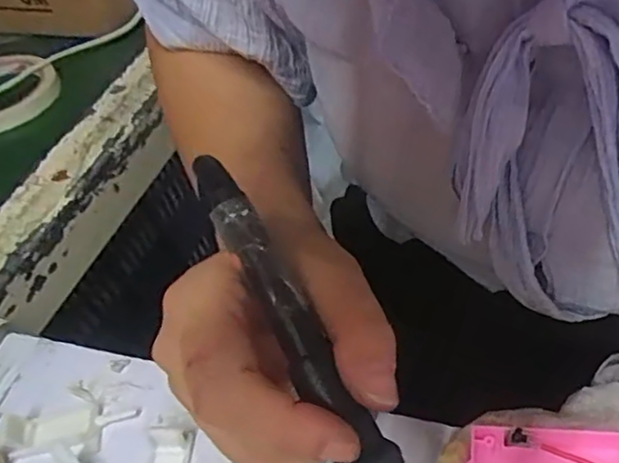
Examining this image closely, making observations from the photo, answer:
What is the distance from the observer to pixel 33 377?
0.345 metres

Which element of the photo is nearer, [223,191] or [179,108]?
[223,191]

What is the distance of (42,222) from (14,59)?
0.229 metres

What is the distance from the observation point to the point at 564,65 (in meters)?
0.219

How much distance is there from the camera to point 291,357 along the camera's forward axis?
197 millimetres

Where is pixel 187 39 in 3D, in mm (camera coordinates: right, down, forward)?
(-67, -108, 377)

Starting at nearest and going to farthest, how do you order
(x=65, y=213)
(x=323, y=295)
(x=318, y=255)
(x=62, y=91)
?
(x=323, y=295)
(x=318, y=255)
(x=65, y=213)
(x=62, y=91)

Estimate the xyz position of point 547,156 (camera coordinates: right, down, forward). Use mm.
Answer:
(95, -30, 229)

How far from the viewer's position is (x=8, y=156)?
0.512 metres

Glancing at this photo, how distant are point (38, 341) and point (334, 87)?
0.214 meters

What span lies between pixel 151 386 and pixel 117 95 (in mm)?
260

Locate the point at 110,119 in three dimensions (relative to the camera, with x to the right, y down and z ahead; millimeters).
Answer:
(-139, -79, 479)

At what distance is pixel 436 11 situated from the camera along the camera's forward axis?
0.726 ft

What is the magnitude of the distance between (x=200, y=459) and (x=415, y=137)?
0.181 metres

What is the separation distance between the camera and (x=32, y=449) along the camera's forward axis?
31.1cm

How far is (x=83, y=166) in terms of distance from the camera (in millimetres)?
446

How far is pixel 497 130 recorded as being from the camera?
0.207m

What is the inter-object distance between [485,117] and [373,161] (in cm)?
8.5

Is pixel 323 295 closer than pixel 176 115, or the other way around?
pixel 323 295

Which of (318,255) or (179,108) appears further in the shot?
(179,108)

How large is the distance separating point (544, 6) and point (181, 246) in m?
0.755

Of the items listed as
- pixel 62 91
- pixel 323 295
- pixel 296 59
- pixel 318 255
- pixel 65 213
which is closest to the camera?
pixel 323 295

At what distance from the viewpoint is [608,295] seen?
0.849ft
